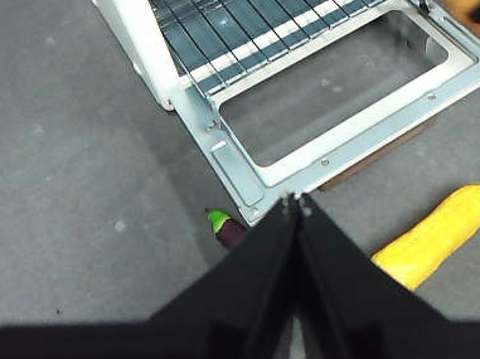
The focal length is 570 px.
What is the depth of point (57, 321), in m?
0.48
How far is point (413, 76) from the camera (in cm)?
59.9
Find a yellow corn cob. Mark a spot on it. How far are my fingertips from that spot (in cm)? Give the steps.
Where the fingertips would meet: at (300, 233), depth ~ 12.3 cm
Yellow corn cob: at (413, 256), depth ~ 45.2 cm
Forward = object depth - fingertip depth = 45.2 - 12.3 = 32.9 cm
Right of the fingertips ~ 9.2 cm
Down from the fingertips ~ 9.7 cm
Total distance = sqrt(forward**2 + right**2 + down**2) = sqrt(32.9**2 + 9.2**2 + 9.7**2) = 35.5 cm
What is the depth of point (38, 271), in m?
0.51
